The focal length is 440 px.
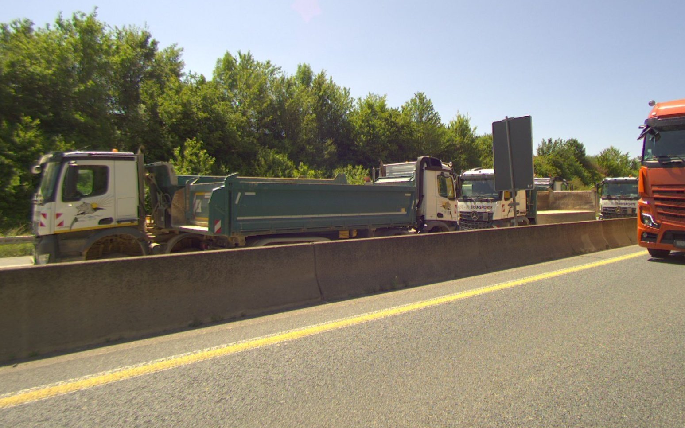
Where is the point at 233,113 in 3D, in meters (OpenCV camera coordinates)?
(-8.39, -7.49, 34.22)

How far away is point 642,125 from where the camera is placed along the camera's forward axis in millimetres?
10530

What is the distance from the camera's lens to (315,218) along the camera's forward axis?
1097 cm

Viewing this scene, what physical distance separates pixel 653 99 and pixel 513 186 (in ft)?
12.9

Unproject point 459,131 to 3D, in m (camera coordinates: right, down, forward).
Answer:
(13.83, -9.42, 50.94)

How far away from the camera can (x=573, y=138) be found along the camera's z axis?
72703 millimetres

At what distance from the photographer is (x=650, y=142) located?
1001 cm

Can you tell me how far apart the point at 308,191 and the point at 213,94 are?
24416mm

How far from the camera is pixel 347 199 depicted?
38.1 ft

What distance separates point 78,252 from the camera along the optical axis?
10.6 m

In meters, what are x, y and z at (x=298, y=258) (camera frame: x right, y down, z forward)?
(-0.61, 0.60, 6.38)

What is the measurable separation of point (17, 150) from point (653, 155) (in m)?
27.9

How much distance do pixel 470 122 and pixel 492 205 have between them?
37301mm

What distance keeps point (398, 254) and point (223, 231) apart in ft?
13.3

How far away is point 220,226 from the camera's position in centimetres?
952

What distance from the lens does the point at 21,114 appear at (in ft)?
79.2

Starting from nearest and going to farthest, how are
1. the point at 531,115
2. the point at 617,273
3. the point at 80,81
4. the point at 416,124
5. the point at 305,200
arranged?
the point at 617,273 < the point at 305,200 < the point at 531,115 < the point at 80,81 < the point at 416,124

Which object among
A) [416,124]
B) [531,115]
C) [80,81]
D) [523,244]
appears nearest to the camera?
[523,244]

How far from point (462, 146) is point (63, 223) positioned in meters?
45.1

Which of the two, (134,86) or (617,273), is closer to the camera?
(617,273)

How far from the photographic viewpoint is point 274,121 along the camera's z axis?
131 feet

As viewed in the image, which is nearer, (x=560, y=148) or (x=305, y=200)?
(x=305, y=200)

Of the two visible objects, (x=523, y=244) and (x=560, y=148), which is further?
(x=560, y=148)
